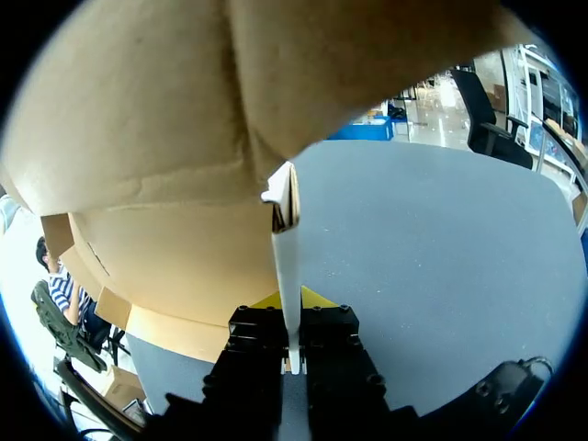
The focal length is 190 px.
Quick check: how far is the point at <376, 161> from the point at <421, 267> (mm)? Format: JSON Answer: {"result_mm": 252}
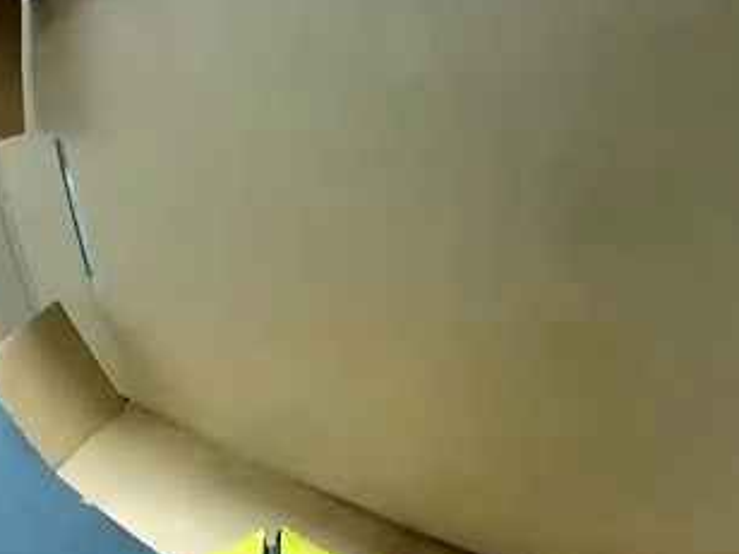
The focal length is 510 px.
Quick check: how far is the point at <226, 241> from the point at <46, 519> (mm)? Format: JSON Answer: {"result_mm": 95}
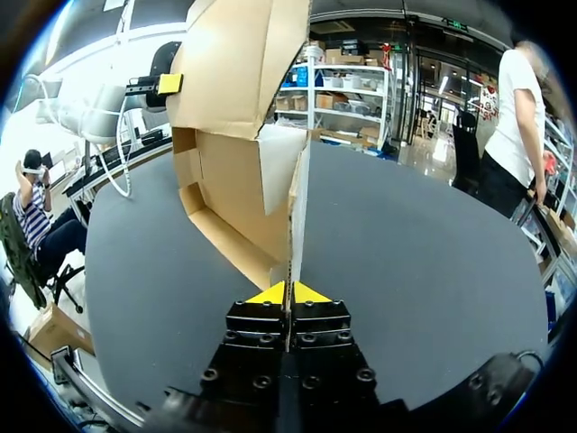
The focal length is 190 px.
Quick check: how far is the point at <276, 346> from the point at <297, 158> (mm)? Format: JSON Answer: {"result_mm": 88}
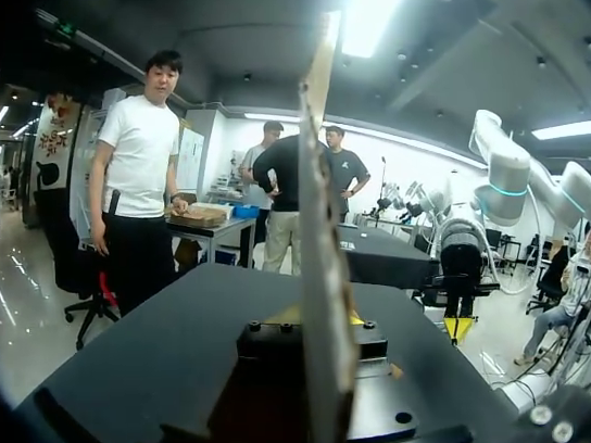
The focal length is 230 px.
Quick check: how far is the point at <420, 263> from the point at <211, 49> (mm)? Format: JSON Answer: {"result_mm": 4078}
